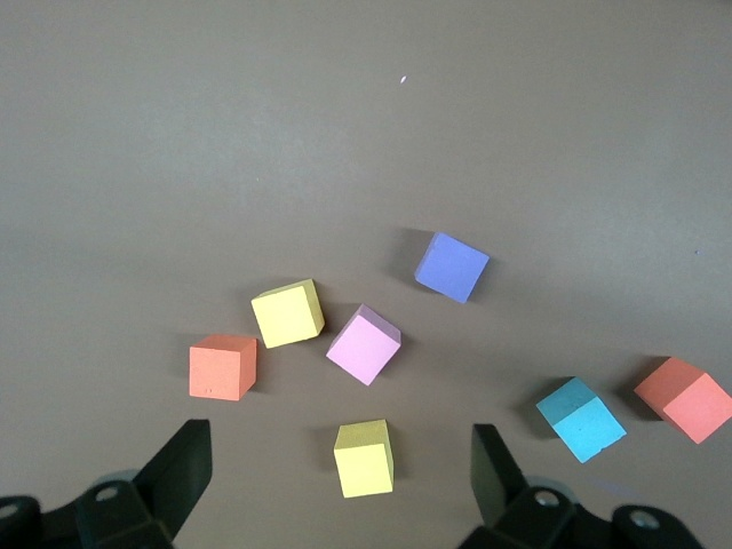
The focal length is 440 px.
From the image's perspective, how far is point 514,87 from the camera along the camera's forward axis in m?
0.506

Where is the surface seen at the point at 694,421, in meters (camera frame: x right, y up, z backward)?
(0.364, -0.159, -0.491)

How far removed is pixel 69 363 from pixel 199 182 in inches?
11.83

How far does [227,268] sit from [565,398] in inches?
17.37

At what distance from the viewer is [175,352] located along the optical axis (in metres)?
0.572

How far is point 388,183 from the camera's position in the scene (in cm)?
52.8

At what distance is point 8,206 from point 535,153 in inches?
25.68

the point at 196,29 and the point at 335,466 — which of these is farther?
the point at 335,466

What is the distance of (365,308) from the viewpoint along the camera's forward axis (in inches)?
21.15

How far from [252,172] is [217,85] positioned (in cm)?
10.8

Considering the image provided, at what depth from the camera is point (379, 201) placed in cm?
53.2

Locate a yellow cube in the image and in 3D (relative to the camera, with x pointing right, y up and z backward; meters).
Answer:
[364, 459], at (-0.006, -0.210, -0.516)

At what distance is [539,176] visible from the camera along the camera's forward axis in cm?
51.8

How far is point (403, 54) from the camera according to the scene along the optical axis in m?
0.506

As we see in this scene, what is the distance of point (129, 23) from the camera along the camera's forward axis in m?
0.515

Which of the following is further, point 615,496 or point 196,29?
point 615,496

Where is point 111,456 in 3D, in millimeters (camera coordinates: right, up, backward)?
(-351, -242, -597)
